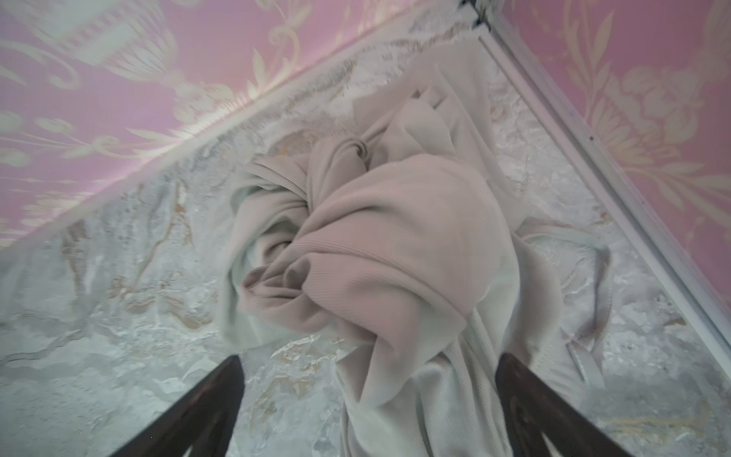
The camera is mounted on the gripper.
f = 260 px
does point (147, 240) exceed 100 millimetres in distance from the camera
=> Yes
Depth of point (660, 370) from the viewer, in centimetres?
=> 17.7 centimetres
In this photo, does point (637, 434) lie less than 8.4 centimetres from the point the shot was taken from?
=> No
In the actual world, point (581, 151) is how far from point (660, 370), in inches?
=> 7.3 inches
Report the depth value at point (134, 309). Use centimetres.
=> 25.3 centimetres
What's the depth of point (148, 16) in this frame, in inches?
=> 7.6 inches
